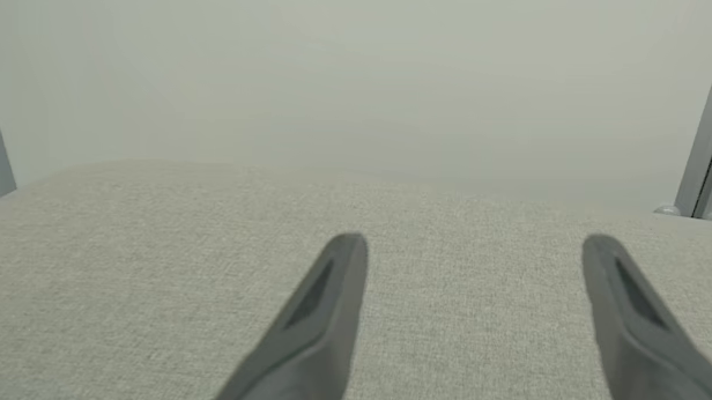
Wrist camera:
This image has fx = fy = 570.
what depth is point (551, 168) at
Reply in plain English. The range from the camera to point (551, 168) is 722 millimeters.
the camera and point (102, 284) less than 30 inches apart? yes
